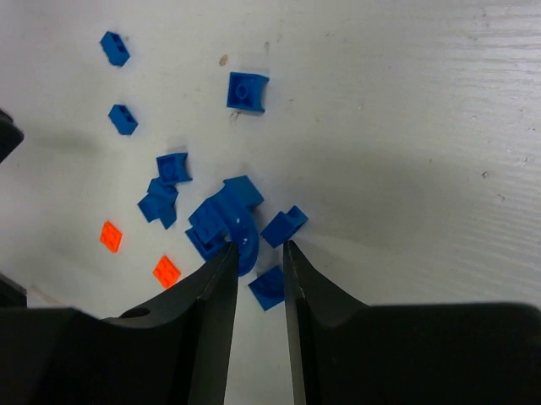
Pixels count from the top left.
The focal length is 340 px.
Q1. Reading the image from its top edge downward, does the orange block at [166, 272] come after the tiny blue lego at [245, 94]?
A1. Yes

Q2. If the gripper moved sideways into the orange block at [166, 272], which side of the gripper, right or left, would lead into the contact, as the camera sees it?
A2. Left

